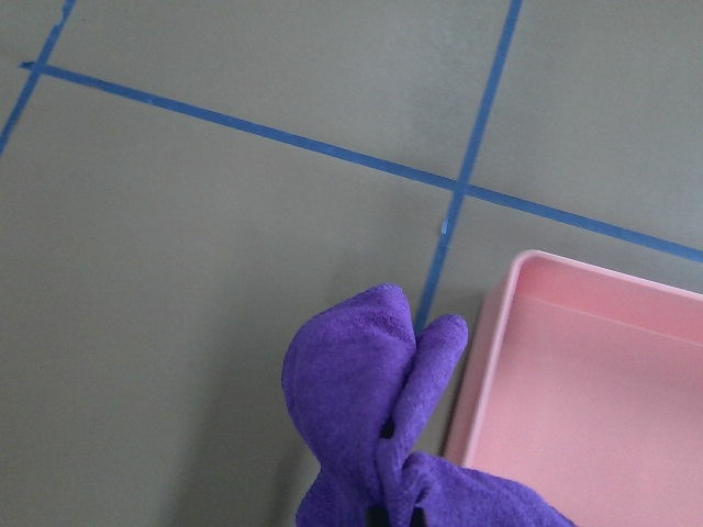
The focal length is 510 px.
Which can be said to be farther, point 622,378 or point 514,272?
point 622,378

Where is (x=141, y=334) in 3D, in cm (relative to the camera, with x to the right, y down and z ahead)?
(-17.4, 6.0, 41.7)

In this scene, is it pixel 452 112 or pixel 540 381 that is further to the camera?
pixel 452 112

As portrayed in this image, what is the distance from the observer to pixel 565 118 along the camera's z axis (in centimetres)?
44.8

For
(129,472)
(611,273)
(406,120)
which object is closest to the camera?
(611,273)

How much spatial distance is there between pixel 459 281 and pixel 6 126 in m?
0.424

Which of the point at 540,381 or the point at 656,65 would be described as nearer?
the point at 540,381

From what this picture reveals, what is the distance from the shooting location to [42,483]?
0.396 m

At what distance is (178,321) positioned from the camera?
0.419 metres

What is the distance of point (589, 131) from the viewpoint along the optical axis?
0.445 metres

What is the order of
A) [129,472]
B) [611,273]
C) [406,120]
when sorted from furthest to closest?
[406,120], [129,472], [611,273]

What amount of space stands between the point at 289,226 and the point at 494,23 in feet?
0.873

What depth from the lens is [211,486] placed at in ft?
1.290

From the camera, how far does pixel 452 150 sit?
1.455 feet

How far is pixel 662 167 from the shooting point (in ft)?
1.438

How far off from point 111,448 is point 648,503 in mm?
417

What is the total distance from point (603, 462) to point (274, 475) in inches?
10.04

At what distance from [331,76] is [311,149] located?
72 mm

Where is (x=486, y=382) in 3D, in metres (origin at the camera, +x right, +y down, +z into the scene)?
(0.082, 0.074, 0.312)

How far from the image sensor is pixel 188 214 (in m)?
0.436

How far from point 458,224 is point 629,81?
206mm

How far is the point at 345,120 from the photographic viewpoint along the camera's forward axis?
17.72 inches

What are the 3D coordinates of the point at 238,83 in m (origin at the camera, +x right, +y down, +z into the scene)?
(-0.103, -0.160, 0.458)
